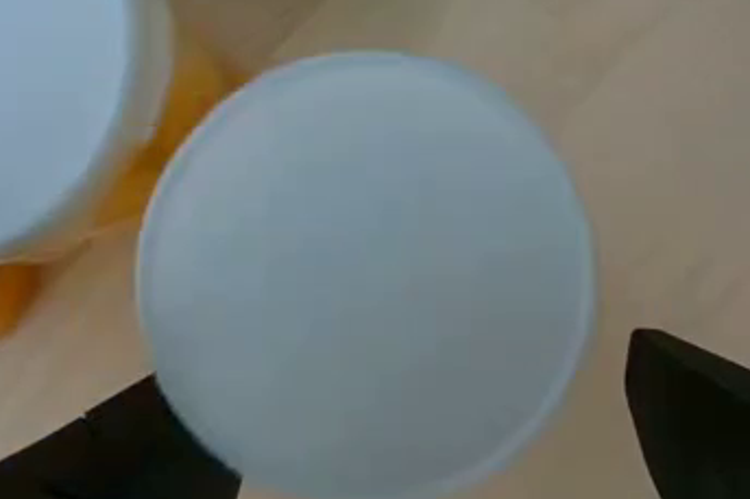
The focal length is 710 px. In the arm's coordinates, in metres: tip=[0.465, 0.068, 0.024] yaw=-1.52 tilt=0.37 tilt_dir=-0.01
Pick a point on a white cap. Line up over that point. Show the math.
White cap: at (363, 275)
Spot straight below the gripper: (438, 369)
Gap right in the picture: about -0.012 m
Gap up in the picture: about 0.016 m
Picture right, in the arm's axes = (cos(yaw), sin(yaw)) = (cos(-1.52), sin(-1.52)) = (0.051, -0.999)
Picture up, in the arm's axes = (-sin(yaw), cos(yaw)) = (0.999, 0.051)
Move = gap right * picture right + gap up * picture up = -0.012 * (0.051, -0.999) + 0.016 * (0.999, 0.051) = (0.015, 0.013) m
New position = tip + move = (0.465, 0.068) + (0.015, 0.013) = (0.480, 0.081) m
Length of the move = sqrt(0.015^2 + 0.013^2) = 0.01985 m
Lined up already (within 0.02 m)? 0.01985 < 0.02, so yes
